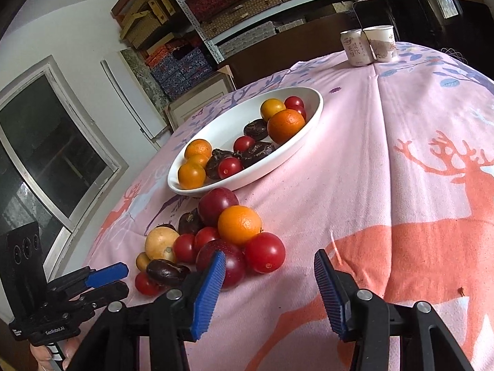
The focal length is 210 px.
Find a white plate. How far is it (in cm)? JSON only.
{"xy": [222, 132], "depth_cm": 38.1}
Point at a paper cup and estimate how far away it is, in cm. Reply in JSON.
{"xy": [380, 36], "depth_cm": 30.0}
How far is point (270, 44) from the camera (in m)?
1.013
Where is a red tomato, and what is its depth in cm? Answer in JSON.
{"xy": [264, 251], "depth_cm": 14.0}
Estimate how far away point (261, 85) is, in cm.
58.3
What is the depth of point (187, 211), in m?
0.270
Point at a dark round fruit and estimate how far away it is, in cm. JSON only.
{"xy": [235, 264], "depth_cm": 13.9}
